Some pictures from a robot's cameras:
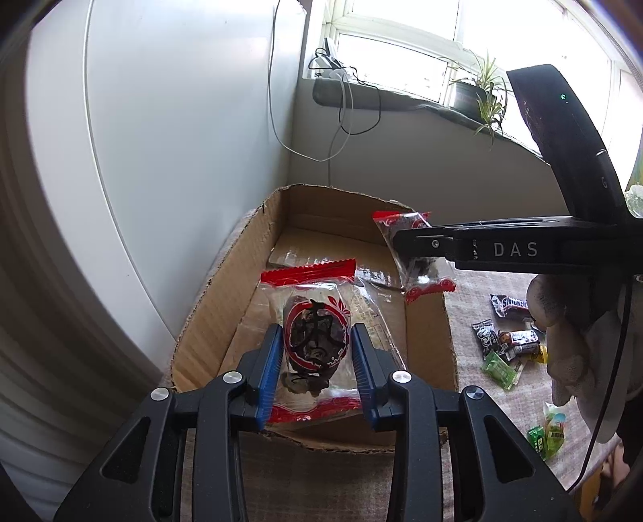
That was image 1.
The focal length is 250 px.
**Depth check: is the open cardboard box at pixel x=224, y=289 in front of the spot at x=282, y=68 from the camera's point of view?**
yes

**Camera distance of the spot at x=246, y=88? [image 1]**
about 10.0 in

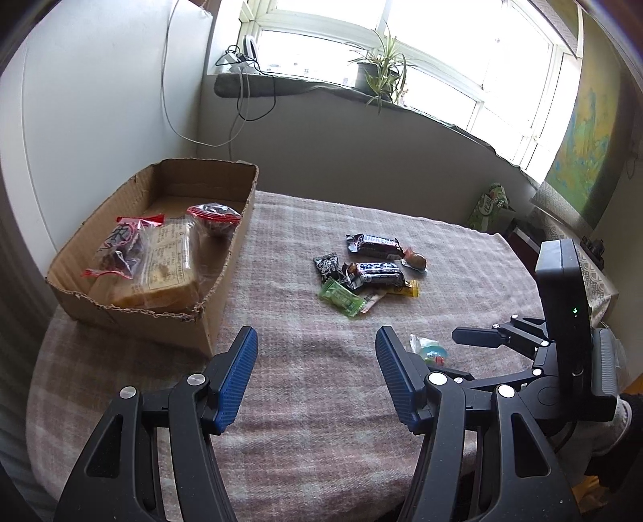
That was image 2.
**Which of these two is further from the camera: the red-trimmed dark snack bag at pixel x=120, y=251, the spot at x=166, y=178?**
the spot at x=166, y=178

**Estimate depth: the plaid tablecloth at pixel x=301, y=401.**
about 6.6 in

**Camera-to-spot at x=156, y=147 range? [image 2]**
about 15.3 in

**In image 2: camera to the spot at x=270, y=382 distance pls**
about 6.9 in

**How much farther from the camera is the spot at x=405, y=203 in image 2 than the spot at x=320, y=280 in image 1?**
29.6 in

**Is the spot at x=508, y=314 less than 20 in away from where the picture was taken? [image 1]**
yes

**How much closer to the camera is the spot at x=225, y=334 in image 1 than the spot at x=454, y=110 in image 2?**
44.6 in

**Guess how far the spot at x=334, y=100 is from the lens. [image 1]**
about 21.6 in

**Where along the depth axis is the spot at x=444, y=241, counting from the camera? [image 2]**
about 16.2 in

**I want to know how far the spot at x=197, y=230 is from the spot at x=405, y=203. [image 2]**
about 32.5 in

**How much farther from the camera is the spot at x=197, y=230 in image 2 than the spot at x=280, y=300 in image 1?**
4.3 in

